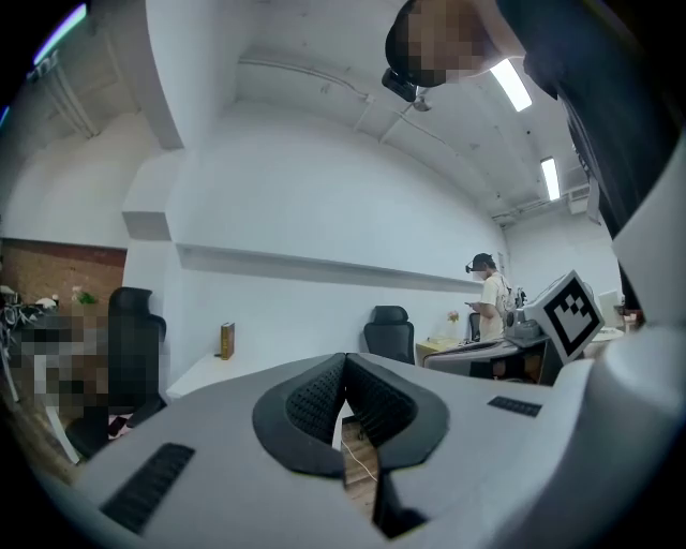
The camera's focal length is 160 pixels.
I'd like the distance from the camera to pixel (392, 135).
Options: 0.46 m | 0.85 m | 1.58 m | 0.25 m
1.58 m
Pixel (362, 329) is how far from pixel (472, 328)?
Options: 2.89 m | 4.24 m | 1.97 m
1.97 m
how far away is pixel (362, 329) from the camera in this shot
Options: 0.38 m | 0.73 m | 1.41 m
1.41 m
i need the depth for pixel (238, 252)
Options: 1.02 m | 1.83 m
1.02 m
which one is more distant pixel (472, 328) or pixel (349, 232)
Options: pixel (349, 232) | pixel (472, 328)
pixel (472, 328)
